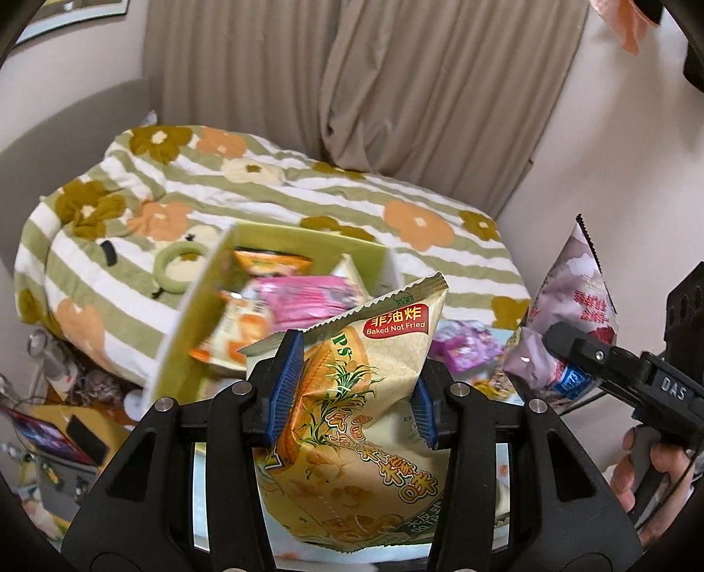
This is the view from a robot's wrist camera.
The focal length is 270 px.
Question: distance from camera to the pink pack @ (303, 299)? No need to be exact.
Answer: 290 millimeters.

Question: distance from camera to the green box @ (198, 317)? No need to be exact.
Answer: 288 millimeters.

Question: distance from camera to the green striped flowered quilt @ (273, 189)? No need to be exact.
Answer: 935 millimeters.

Question: distance from camera to pixel (201, 246)? No need to be exact.
Answer: 708 millimeters.

